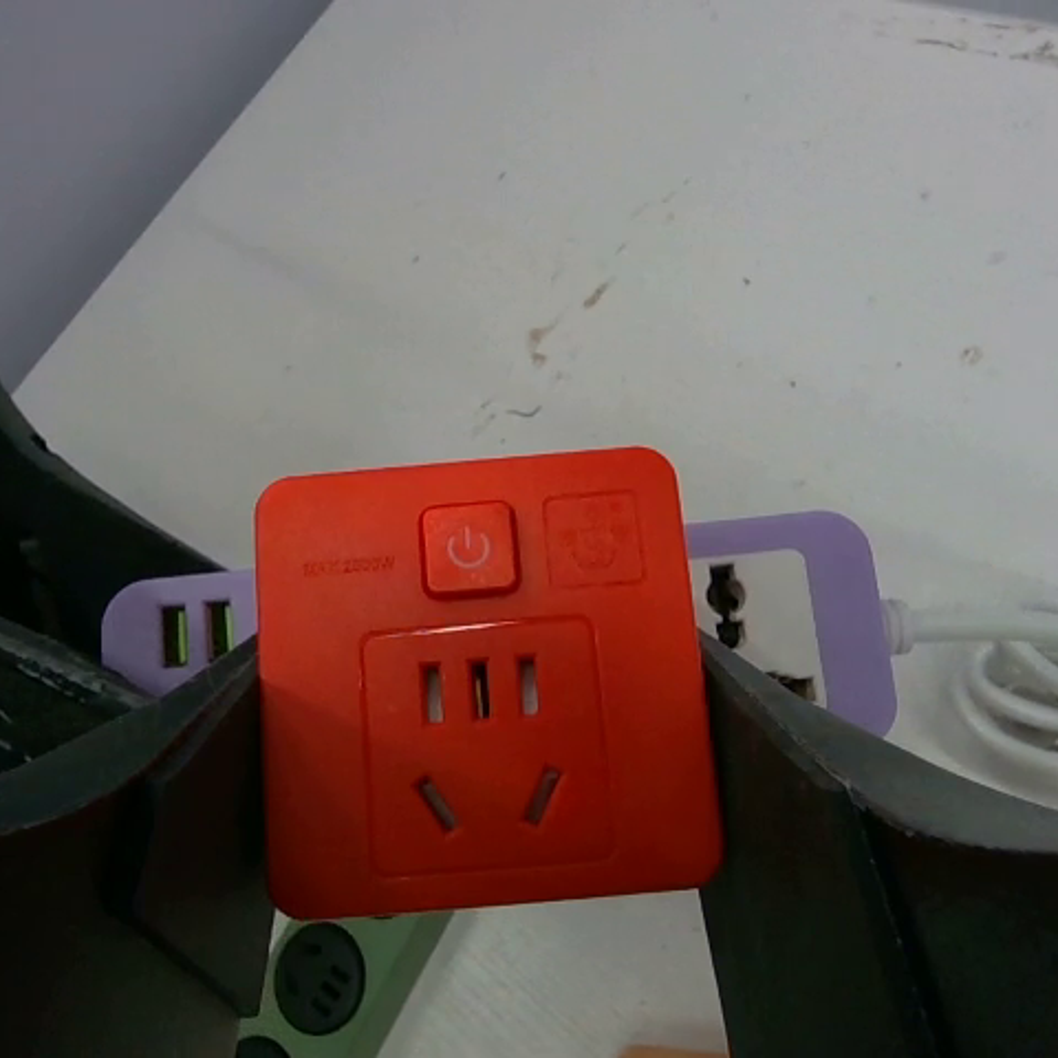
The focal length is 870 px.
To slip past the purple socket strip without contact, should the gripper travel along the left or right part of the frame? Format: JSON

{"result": "left"}

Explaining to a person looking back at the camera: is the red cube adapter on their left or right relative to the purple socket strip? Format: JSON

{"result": "right"}

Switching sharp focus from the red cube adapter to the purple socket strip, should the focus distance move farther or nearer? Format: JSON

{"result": "farther"}

